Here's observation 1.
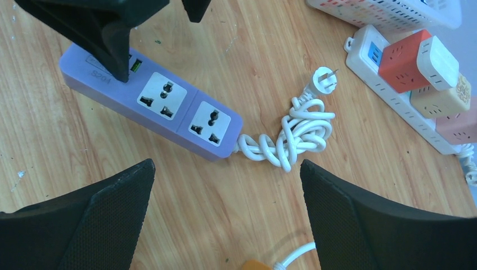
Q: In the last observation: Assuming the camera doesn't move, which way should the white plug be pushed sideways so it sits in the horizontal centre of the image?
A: left
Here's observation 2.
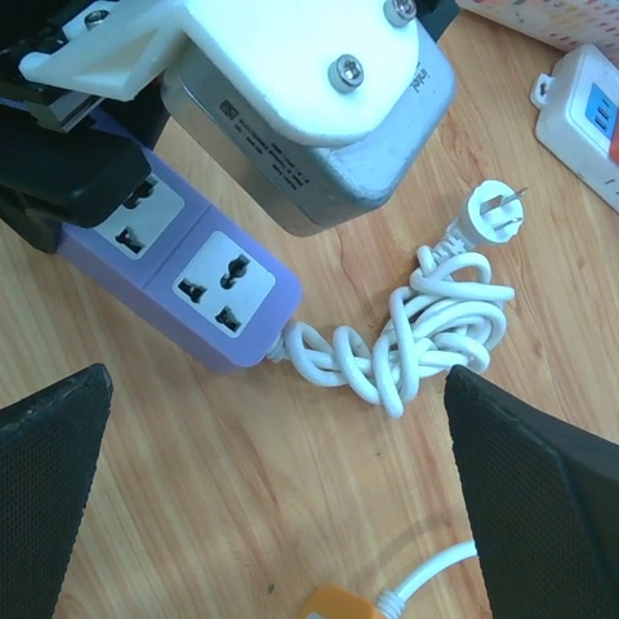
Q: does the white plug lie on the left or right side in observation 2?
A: right
